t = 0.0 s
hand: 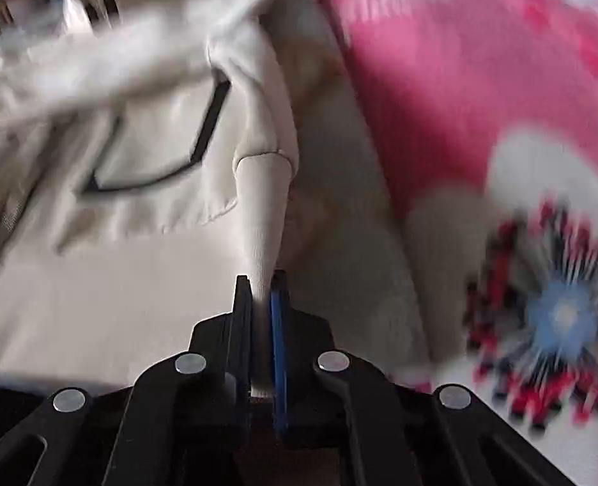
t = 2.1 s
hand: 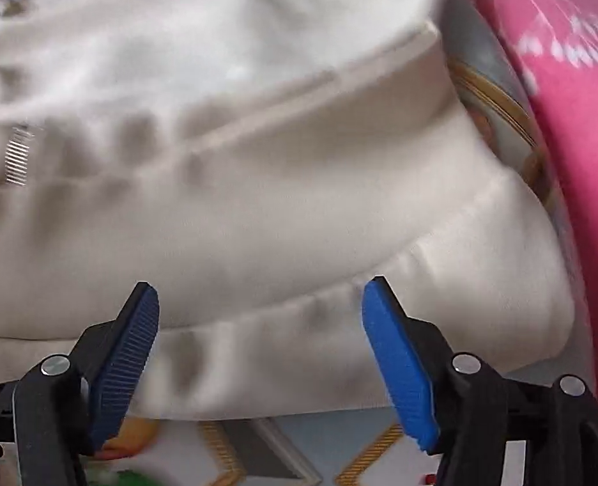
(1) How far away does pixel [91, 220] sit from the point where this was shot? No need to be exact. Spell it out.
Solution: Sixteen centimetres
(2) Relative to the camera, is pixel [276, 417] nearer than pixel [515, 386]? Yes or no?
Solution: No
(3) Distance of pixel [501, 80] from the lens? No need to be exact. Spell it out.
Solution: Twenty centimetres
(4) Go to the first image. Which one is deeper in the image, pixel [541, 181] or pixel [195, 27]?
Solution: Pixel [195, 27]
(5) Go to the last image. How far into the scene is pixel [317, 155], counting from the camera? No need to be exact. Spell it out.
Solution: Seventeen centimetres
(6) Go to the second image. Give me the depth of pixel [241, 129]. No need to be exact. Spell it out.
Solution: Eighteen centimetres
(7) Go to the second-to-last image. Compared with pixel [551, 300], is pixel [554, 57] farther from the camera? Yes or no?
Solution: Yes
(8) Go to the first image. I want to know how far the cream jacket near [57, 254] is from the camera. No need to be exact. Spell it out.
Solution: Twenty-three centimetres
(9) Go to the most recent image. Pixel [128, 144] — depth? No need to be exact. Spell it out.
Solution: Nineteen centimetres
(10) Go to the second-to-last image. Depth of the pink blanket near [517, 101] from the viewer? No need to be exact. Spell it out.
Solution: Twenty-six centimetres
